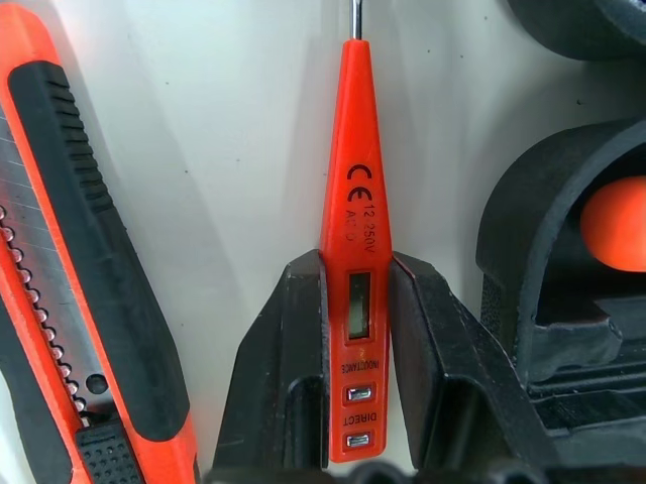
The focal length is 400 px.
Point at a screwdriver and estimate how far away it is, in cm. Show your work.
Pixel: (355, 249)
Edge pixels: (321, 232), (389, 229)
Size in the image = √((389 − 321)² + (232 − 229)²) = 68 px
True size ≈ 1.5 cm
Distance = focal length × true size ÷ size in the image = 400 × 1.5 ÷ 68 = 8.8 cm
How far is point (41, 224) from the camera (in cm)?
8.0
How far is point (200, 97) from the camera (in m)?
0.088
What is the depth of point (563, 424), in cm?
9.8
